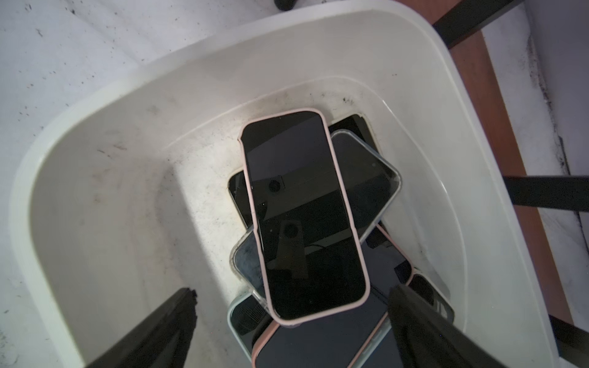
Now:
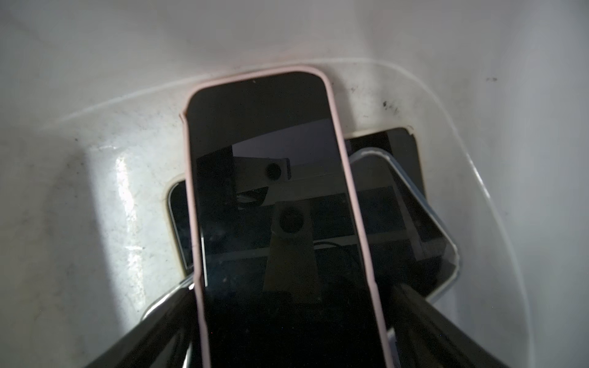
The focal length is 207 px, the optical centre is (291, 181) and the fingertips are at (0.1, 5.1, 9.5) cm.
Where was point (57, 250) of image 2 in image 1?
[167, 231]
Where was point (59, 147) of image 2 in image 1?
[160, 166]
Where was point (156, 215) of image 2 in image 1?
[222, 196]
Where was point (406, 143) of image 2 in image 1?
[360, 122]
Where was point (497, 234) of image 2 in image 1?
[422, 159]
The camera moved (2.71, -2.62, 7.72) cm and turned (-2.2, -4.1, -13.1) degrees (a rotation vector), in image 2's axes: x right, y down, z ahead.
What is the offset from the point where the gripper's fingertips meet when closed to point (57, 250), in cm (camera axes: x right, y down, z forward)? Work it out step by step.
In image 1: (167, 231)
Lens distortion: small
With the camera's turn undone = (167, 231) rotated by (2.2, 4.1, 13.1) degrees = (180, 195)
Shift in x = 180 - 57 = 123 px
Pixels from centre = 180 - 291 = -111 px
Depth = (focal length * move right - pixels from centre * move ahead) / shift = (207 * 2.71 - (-111) * 7.72) / 123 = (560.97 - (-856.92)) / 123 = 1417.89 / 123 = 11.5 cm
Right of the camera ≈ -13.0 cm
Down from the camera ≈ 3.6 cm
Offset = (right, down, depth) - fingertips = (-13.0, 3.6, 11.5) - (0.1, 5.1, 9.5) = (-13.1, -1.5, 2.0) cm
If I closed now, would that point be between the fingertips? no
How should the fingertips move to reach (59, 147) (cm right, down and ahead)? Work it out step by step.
In image 1: (160, 166)
Lens distortion: small
With the camera's turn undone = (160, 166) rotated by (2.2, 4.1, 13.1) degrees = (186, 132)
Shift in x = 186 - 59 = 127 px
Pixels from centre = 186 - 291 = -105 px
Depth = (focal length * move right - pixels from centre * move ahead) / shift = (207 * 2.71 - (-105) * 7.72) / 127 = (560.97 - (-810.6)) / 127 = 1371.57 / 127 = 10.8 cm
Right of the camera = (x - centre x) * depth / focal length = (59 - 291) * 10.8 / 207 = -12.1 cm
Down from the camera = (y - centre y) * depth / focal length = (147 - 181) * 10.8 / 207 = -1.8 cm
Offset = (right, down, depth) - fingertips = (-12.1, -1.8, 10.8) - (0.1, 5.1, 9.5) = (-12.2, -6.9, 1.3) cm
If I closed now, would that point be between the fingertips? no
